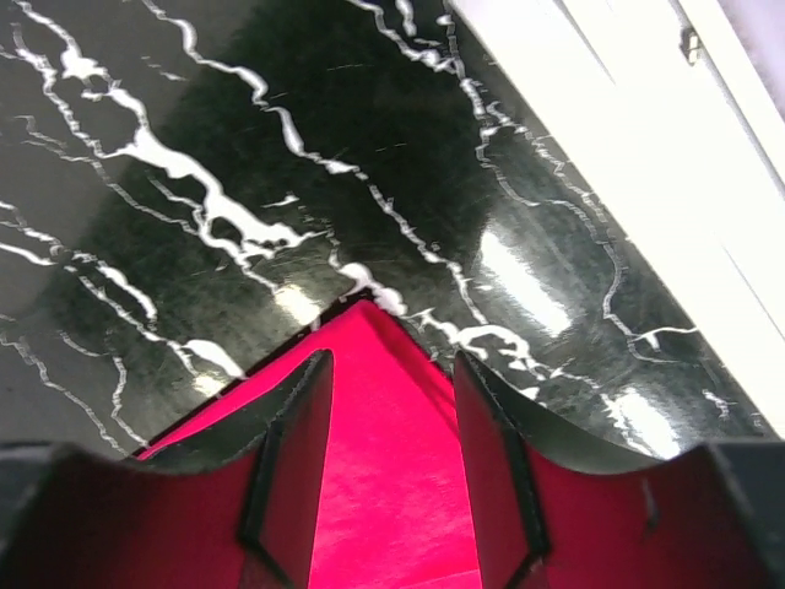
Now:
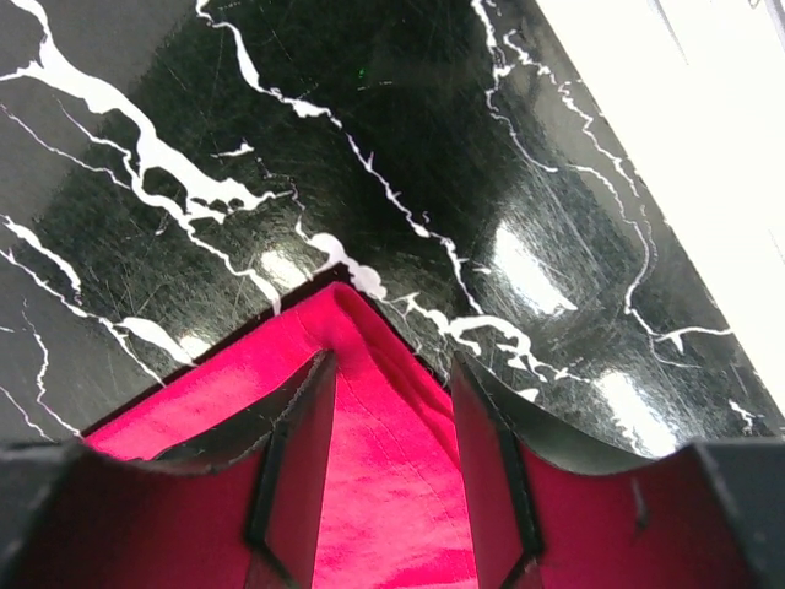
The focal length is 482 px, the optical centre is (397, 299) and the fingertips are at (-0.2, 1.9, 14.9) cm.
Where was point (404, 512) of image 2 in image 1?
[426, 503]
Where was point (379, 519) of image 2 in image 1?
[404, 510]
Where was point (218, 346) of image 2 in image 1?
[265, 361]
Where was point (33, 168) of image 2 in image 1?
[123, 223]
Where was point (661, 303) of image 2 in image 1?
[634, 308]
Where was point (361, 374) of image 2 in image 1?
[386, 380]
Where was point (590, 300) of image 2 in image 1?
[575, 308]
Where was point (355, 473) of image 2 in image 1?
[381, 466]
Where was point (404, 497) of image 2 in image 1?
[425, 488]
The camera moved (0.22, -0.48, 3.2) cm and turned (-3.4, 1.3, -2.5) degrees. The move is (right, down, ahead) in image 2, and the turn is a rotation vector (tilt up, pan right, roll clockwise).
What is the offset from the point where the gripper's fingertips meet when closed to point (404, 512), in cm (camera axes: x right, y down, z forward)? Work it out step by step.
In image 1: (426, 503)
Lens distortion: small
With the camera's turn undone = (426, 503) rotated by (3.4, -1.3, 2.5) degrees = (406, 471)
Parallax in y = 471 − 512 = -41 px
Pixels from centre = 471 − 299 = 172 px
Depth = (focal length × move down − pixels from centre × move ahead) ÷ parallax = (482 × (-0.48) − 172 × 3.2) ÷ (-41) = (-231.36 − 550.4) ÷ (-41) = -781.76 ÷ (-41) = 19.1 cm
Right of the camera = (x − centre x) × depth ÷ focal length = (404 − 397) × 19.1 ÷ 482 = 0.3 cm
Down from the camera = (y − centre y) × depth ÷ focal length = (512 − 299) × 19.1 ÷ 482 = 8.4 cm
Offset = (right, down, depth) − fingertips = (0.3, 8.4, 19.1) − (-0.2, 1.9, 14.9) = (0.5, 6.5, 4.2) cm
Is that point where the fingertips would close? no
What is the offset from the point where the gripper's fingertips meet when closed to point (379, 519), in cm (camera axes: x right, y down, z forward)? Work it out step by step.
In image 1: (404, 510)
Lens distortion: small
With the camera's turn undone = (404, 510) rotated by (3.4, -1.3, 2.5) degrees = (385, 477)
Parallax in y = 477 − 519 = -42 px
Pixels from centre = 477 − 299 = 178 px
Depth = (focal length × move down − pixels from centre × move ahead) ÷ parallax = (482 × (-0.48) − 178 × 3.2) ÷ (-42) = (-231.36 − 569.6) ÷ (-42) = -800.96 ÷ (-42) = 19.1 cm
Right of the camera = (x − centre x) × depth ÷ focal length = (379 − 397) × 19.1 ÷ 482 = -0.7 cm
Down from the camera = (y − centre y) × depth ÷ focal length = (519 − 299) × 19.1 ÷ 482 = 8.7 cm
Offset = (right, down, depth) − fingertips = (-0.7, 8.7, 19.1) − (-0.2, 1.9, 14.9) = (-0.5, 6.8, 4.2) cm
Is that point where the fingertips would close? no
